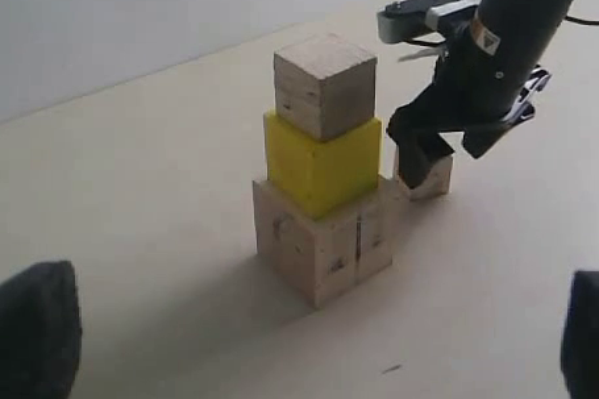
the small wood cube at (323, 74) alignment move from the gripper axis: Left by 1 millimeter and down by 31 millimeters.
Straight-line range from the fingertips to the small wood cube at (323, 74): 293 millimeters.
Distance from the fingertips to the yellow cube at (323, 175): 314 millimeters.
